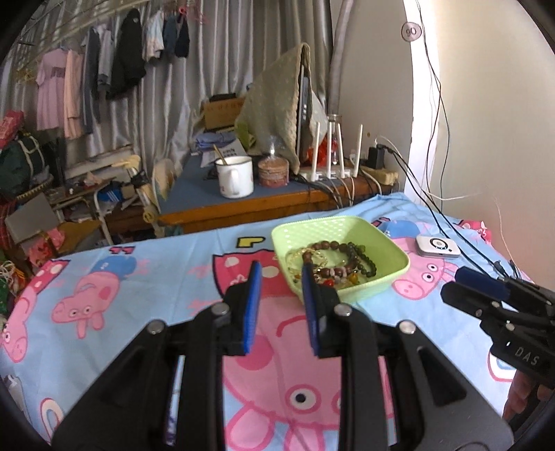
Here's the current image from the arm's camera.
Find the depth of the white mug at column 234, row 175. I need it in centimeters. 47.0 cm.
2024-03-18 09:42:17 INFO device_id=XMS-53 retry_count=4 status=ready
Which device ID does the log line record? The log line records the device ID XMS-53.
Who's farther from the camera here, the light green tray at column 389, row 248 or the wooden desk at column 243, row 205? The wooden desk.
Which is the more distant of point column 339, row 70 and point column 116, row 207? Point column 116, row 207.
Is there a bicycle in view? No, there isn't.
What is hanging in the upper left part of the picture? Several pieces of clothing are hanging there.
Roughly how far is the wooden desk at column 243, row 205 from the light green tray at column 389, row 248 in the actual scene, in centimeters? 33.7 cm.
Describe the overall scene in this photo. A black gripper reaches over a table covered with a pale blue and pink cartoon-patterned cloth, where a light green container holds strings of beads. Behind it is a wooden surface with a mug, a jar and other clutter. Clothes hang in front of grey curtains at the upper left, and cables run down the wall on the right.
